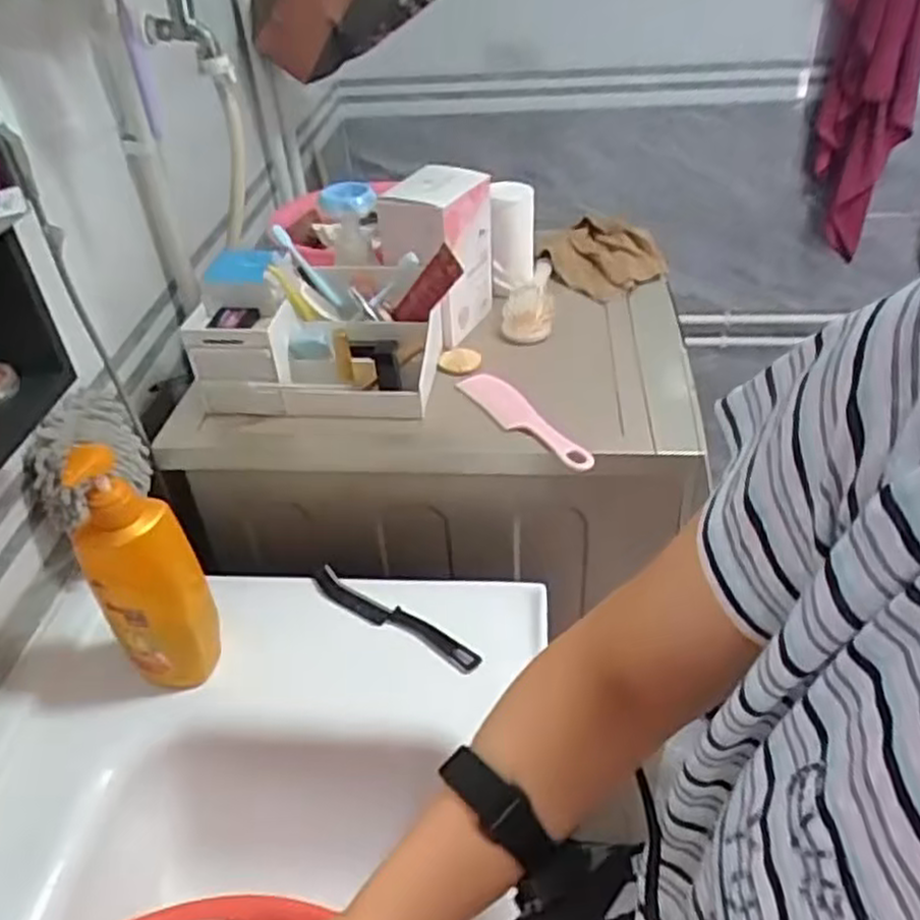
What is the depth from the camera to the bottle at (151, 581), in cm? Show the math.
Edge pixels: (79, 445), (200, 685)
Physical size across the line of sight: about 23.7 cm
Size in pixels = sqrt((200 - 79)^2 + (685 - 445)^2) = 269 px
Focal length: about 770 px
Depth = focal length * physical size / size in pixels = 770 * 23.7 / 269 = 67.8 cm
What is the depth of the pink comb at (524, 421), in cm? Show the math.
Edge pixels: (470, 375), (582, 472)
Physical size across the line of sight: about 16.2 cm
Size in pixels = sqrt((582 - 470)^2 + (472 - 375)^2) = 148 px
Depth = focal length * physical size / size in pixels = 770 * 16.2 / 148 = 84.3 cm
